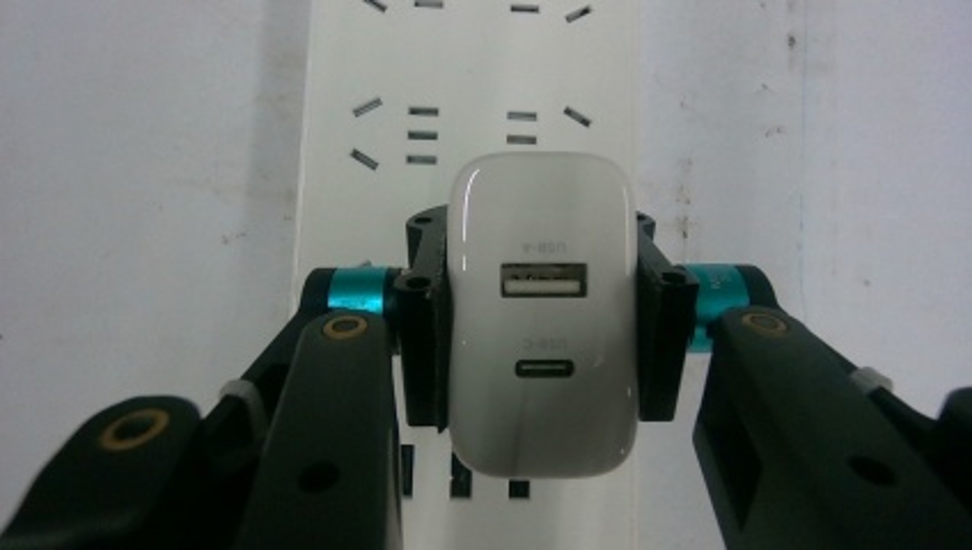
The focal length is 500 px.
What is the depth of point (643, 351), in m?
0.091
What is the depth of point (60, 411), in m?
0.144
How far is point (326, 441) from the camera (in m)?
0.055
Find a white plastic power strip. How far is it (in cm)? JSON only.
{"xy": [450, 81], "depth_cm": 12.8}
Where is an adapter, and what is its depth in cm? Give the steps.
Position in the image: (542, 257)
Endpoints: (542, 154), (542, 475)
Span in the image = 475 − 154 = 321 px
Real span ≈ 5.9 cm
Depth = focal length × real span / span in the image = 500 × 5.9 / 321 = 9.2 cm
